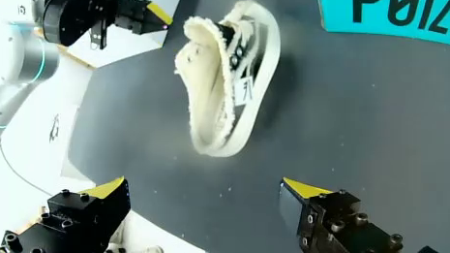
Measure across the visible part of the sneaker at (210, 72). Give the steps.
Actual size ≈ 13.5 cm
Edge pixels: (175, 64), (266, 87)
Size in pixels = sqrt((266 - 175)^2 + (87 - 64)^2) = 94 px
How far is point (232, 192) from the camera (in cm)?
27.6
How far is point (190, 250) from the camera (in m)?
0.94
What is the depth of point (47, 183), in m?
1.15
